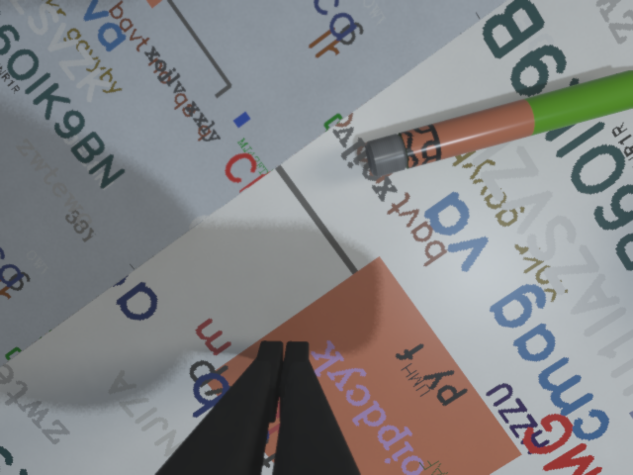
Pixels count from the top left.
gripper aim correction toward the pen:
62 mm right, then 73 mm up
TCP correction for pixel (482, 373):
66 mm right, then 9 mm down
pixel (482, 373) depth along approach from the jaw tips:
7 mm
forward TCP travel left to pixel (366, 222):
8 mm
